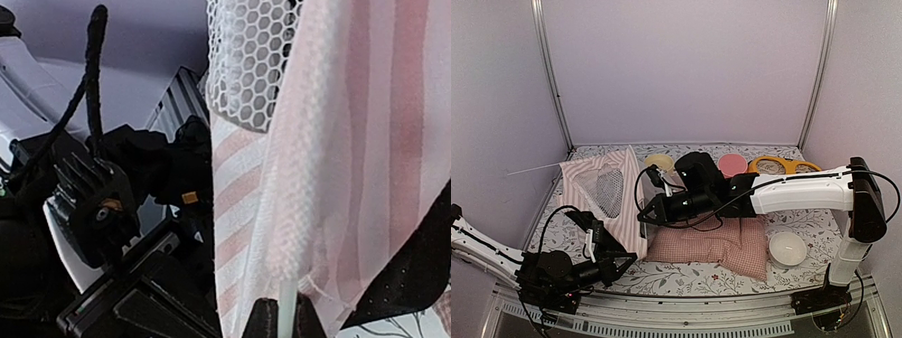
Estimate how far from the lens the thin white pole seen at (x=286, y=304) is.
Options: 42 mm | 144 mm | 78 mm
78 mm
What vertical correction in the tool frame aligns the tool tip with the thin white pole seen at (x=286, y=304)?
17 mm up
